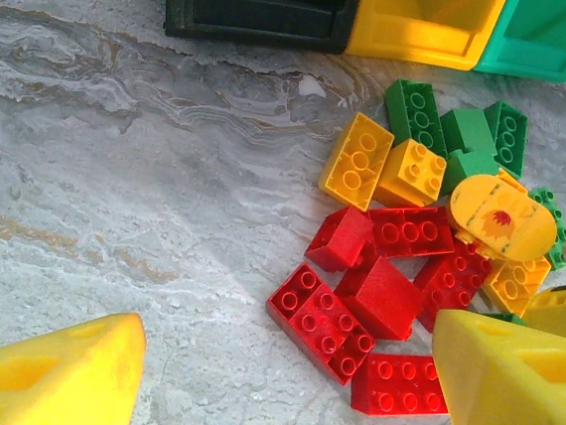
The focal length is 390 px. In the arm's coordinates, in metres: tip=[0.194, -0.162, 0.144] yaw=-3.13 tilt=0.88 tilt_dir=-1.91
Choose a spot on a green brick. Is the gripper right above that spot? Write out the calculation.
Green brick: pixel (466, 127)
Spot straight below the gripper: (192, 333)
Gap right in the picture: about 0.181 m
Gap up in the picture: about 0.143 m
Picture right, in the arm's axes = (cos(yaw), sin(yaw)) = (cos(-3.13), sin(-3.13)) = (-1.000, -0.012)
Picture up, in the arm's axes = (-sin(yaw), cos(yaw)) = (0.012, -1.000)
Move = gap right * picture right + gap up * picture up = 0.181 * (-1.000, -0.012) + 0.143 * (0.012, -1.000) = (-0.179, -0.145) m
New position = tip + move = (0.194, -0.162) + (-0.179, -0.145) = (0.015, -0.307) m
Distance to move = sqrt((-0.179)^2 + (-0.145)^2) = 0.230 m
Lined up (within 0.02 m)? 0.230 >= 0.02, so no
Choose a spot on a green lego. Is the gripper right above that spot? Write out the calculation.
Green lego: pixel (412, 109)
Spot straight below the gripper: (192, 333)
Gap right in the picture: about 0.143 m
Gap up in the picture: about 0.155 m
Picture right, in the arm's axes = (cos(yaw), sin(yaw)) = (cos(-3.13), sin(-3.13)) = (-1.000, -0.012)
Picture up, in the arm's axes = (-sin(yaw), cos(yaw)) = (0.012, -1.000)
Move = gap right * picture right + gap up * picture up = 0.143 * (-1.000, -0.012) + 0.155 * (0.012, -1.000) = (-0.141, -0.157) m
New position = tip + move = (0.194, -0.162) + (-0.141, -0.157) = (0.053, -0.319) m
Distance to move = sqrt((-0.141)^2 + (-0.157)^2) = 0.211 m
Lined up (within 0.02 m)? 0.211 >= 0.02, so no
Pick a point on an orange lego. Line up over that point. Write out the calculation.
Orange lego: pixel (410, 181)
Spot straight below the gripper: (192, 333)
Gap right in the picture: about 0.119 m
Gap up in the picture: about 0.090 m
Picture right, in the arm's axes = (cos(yaw), sin(yaw)) = (cos(-3.13), sin(-3.13)) = (-1.000, -0.012)
Picture up, in the arm's axes = (-sin(yaw), cos(yaw)) = (0.012, -1.000)
Move = gap right * picture right + gap up * picture up = 0.119 * (-1.000, -0.012) + 0.090 * (0.012, -1.000) = (-0.118, -0.091) m
New position = tip + move = (0.194, -0.162) + (-0.118, -0.091) = (0.076, -0.253) m
Distance to move = sqrt((-0.118)^2 + (-0.091)^2) = 0.149 m
Lined up before the move (within 0.02 m)? 0.149 >= 0.02, so no
